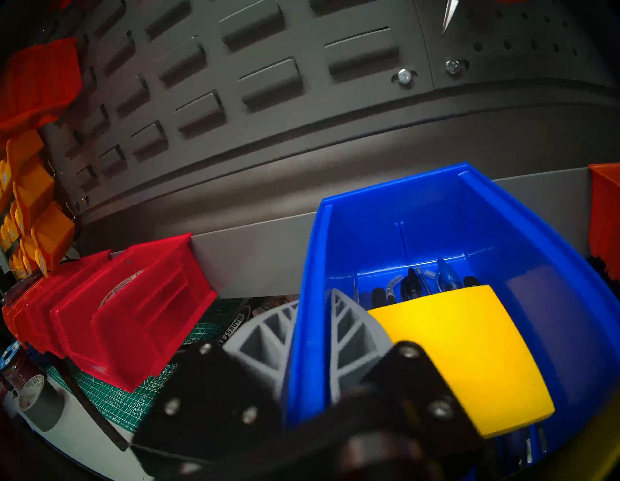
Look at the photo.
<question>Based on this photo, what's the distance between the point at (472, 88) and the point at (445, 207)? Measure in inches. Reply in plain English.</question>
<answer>Close to 3.7 in.</answer>
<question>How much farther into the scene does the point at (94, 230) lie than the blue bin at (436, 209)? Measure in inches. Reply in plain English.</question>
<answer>About 7.1 in further away.</answer>
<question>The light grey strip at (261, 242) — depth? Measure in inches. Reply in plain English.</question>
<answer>I'd say 8.4 in.</answer>
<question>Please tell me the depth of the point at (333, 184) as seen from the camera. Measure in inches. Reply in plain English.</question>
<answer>It's about 11.9 in away.</answer>
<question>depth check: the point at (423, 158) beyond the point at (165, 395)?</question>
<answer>Yes</answer>
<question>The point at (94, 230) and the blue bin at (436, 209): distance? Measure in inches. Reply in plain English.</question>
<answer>Straight line: 19.0 in.</answer>
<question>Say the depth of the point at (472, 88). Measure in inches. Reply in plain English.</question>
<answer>Roughly 5.9 in.</answer>
